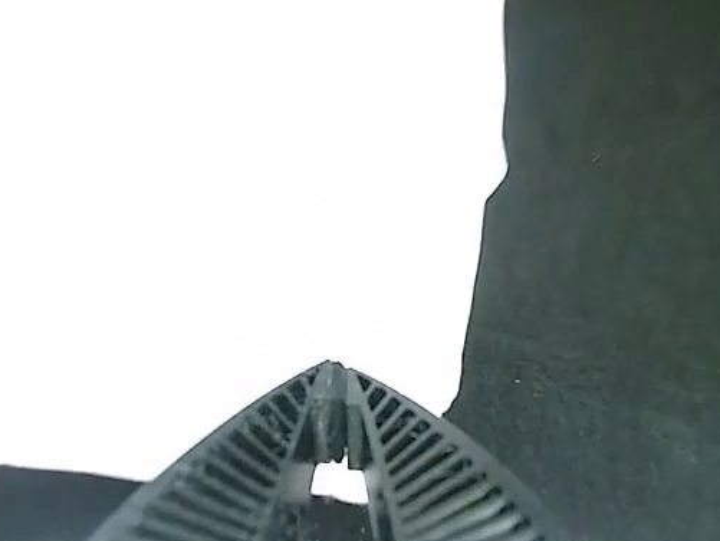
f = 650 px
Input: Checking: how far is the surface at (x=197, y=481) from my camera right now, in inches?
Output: About 3.6 in.
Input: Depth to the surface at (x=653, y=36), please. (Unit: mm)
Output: About 177 mm.
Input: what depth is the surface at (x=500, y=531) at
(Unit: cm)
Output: About 8.6 cm.
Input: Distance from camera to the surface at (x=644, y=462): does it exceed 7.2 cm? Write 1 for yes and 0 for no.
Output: 1
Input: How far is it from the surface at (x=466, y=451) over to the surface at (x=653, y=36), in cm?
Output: About 13.6 cm.
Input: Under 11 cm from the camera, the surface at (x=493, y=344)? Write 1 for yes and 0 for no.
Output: 0
